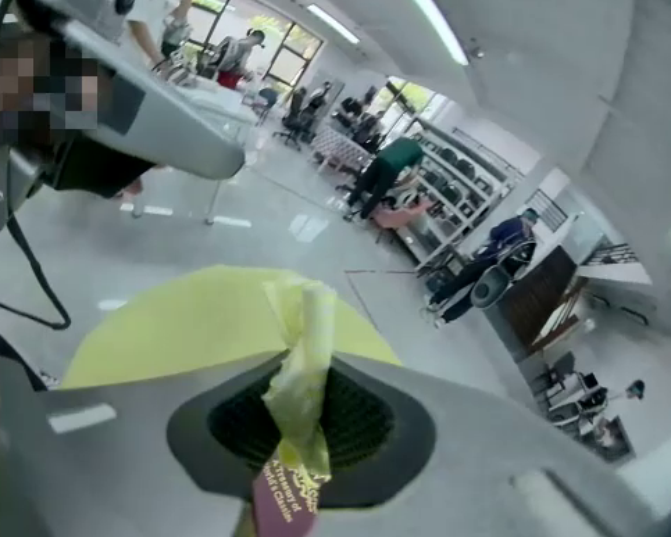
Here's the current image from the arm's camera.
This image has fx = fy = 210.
Q1. Compared with the table at (x=181, y=312), is point (x=166, y=215) closer to the camera?
(A) No
(B) Yes
A1. (A) No

Q2. How much distance separates the camera from point (x=431, y=174)?
(A) 1.54m
(B) 3.05m
A2. (B) 3.05m

Q3. Camera-to-point (x=177, y=368) range?
(A) 0.15m
(B) 0.29m
(C) 0.21m
(D) 0.11m
A3. (C) 0.21m

Q4. What depth would a depth sensor at the camera report for point (x=332, y=132)?
(A) 2.22m
(B) 1.09m
(C) 1.55m
(D) 3.16m
A4. (D) 3.16m

Q5. How far from the camera would you say point (x=403, y=254) is?
(A) 3.20m
(B) 2.04m
A5. (A) 3.20m

Q6. What distance separates point (x=318, y=106) from the camera?
(A) 1.80m
(B) 3.84m
A6. (B) 3.84m

